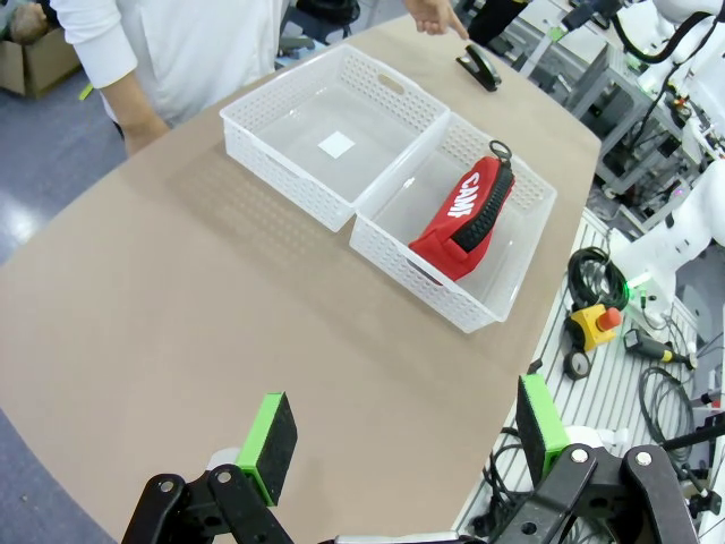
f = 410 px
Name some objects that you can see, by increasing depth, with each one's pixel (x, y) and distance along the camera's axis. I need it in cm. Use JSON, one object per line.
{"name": "red pencil case", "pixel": [458, 238], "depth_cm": 46.6}
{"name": "white plastic basket", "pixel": [404, 203], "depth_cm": 58.2}
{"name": "white plastic basket", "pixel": [324, 133], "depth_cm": 59.9}
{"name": "black cable coil", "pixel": [668, 383], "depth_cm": 77.3}
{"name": "black stapler", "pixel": [475, 60], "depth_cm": 81.4}
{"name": "black cable coil", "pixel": [593, 278], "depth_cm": 82.8}

